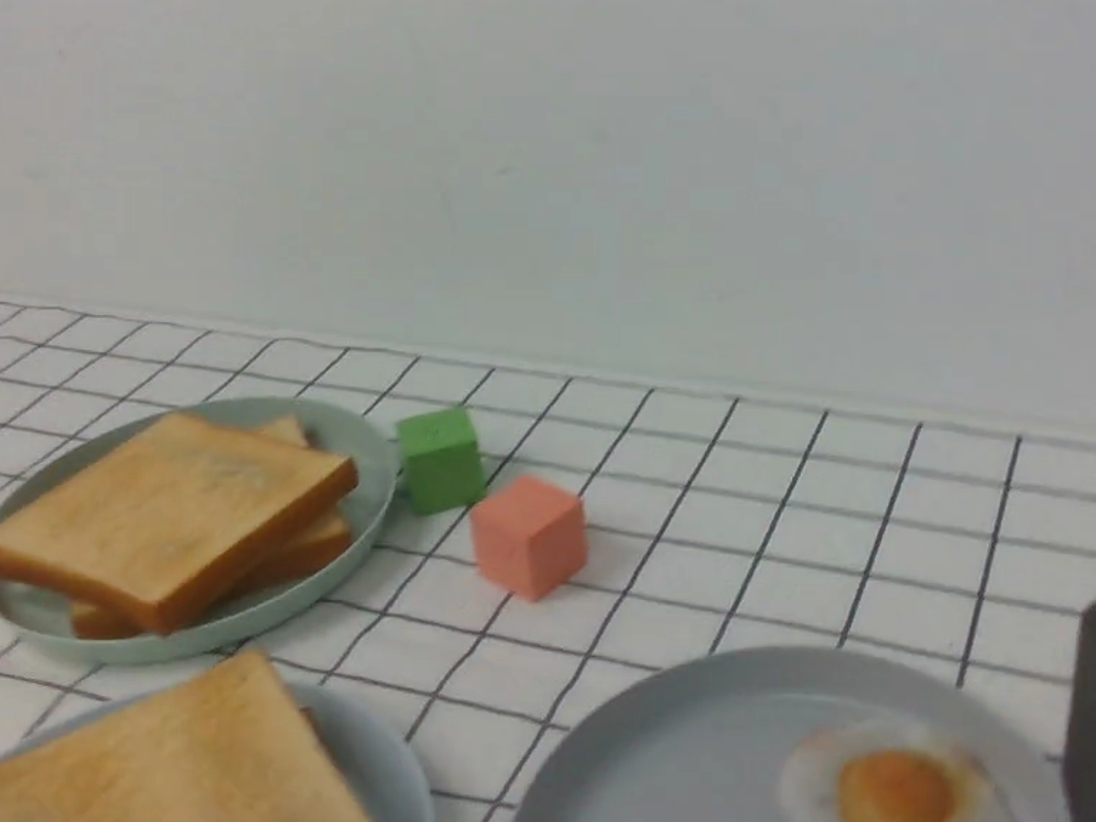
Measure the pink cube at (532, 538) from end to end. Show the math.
Physical size ~ 4.8 cm
Endpoints: (501, 490), (561, 583)
Apparent size = sqrt((561 - 501)**2 + (583 - 490)**2) = 111 px
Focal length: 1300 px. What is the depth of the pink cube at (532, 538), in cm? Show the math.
Depth = focal length * physical size / apparent size = 1300 * 4.8 / 111 = 56.2 cm
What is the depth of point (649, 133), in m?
0.64
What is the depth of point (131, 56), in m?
0.73
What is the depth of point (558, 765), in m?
0.46
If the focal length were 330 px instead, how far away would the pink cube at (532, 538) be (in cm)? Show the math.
Depth = focal length * physical size / apparent size = 330 * 4.8 / 111 = 14.3 cm
